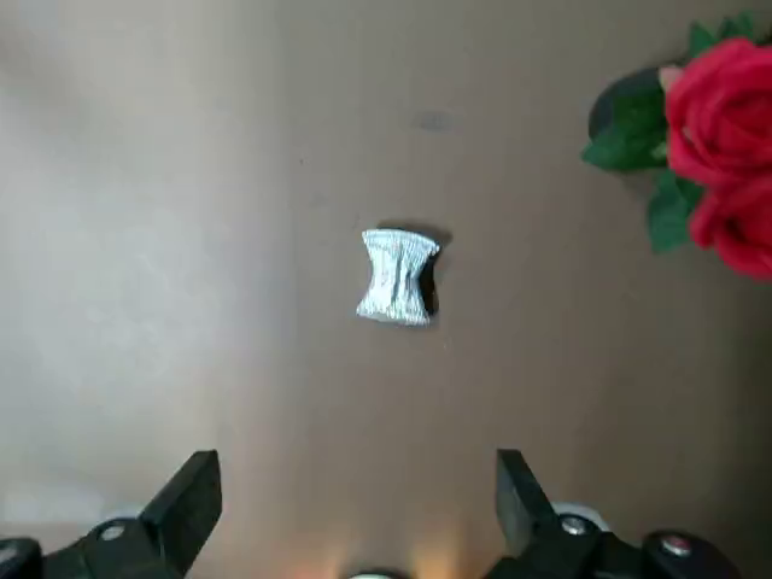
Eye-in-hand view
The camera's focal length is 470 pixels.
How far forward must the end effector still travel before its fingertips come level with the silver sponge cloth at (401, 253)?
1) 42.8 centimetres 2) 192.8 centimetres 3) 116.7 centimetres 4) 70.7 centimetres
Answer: 1
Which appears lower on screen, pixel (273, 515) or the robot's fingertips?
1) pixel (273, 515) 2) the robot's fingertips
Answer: 1
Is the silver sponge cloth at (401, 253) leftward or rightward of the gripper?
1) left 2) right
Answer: 2
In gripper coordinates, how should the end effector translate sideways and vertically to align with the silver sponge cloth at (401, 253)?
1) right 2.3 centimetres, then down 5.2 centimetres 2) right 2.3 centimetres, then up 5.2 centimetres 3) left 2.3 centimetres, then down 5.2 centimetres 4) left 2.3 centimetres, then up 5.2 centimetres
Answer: 2
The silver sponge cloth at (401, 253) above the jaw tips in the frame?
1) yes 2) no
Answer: 1
